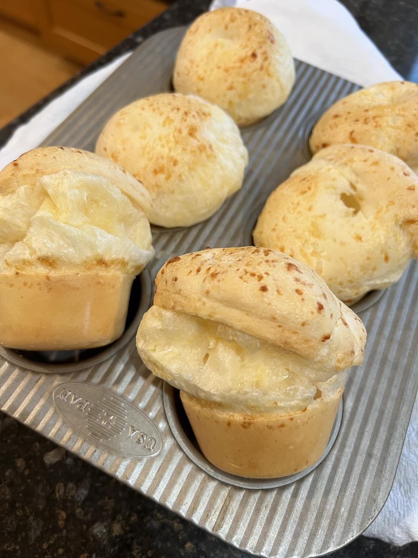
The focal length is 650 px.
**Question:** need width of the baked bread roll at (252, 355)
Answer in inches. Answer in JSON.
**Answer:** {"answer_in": 3.4}

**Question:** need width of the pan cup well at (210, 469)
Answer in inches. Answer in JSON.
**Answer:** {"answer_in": 2.4}

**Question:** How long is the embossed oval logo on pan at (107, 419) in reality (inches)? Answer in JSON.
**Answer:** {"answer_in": 2.0}

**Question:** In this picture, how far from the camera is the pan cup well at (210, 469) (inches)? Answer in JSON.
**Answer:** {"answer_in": 10.3}

